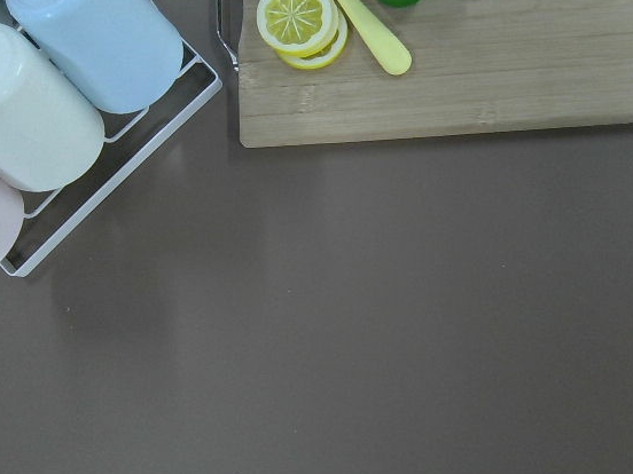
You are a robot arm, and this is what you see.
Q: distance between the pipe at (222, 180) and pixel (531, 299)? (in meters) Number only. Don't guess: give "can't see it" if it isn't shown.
can't see it
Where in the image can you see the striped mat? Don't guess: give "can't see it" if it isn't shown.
can't see it
